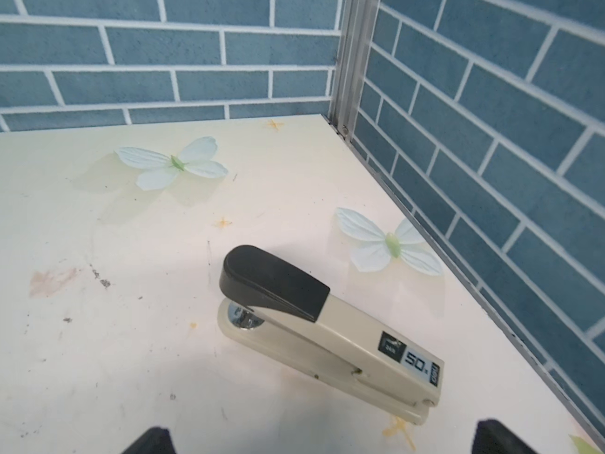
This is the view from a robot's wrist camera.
Let me know the length of the stapler. Answer in a sentence.
Answer:
That's around 14.2 cm.
Along the viewing direction, how far away is the stapler? Answer in a sentence.
Answer:
I'd estimate 18.0 cm.
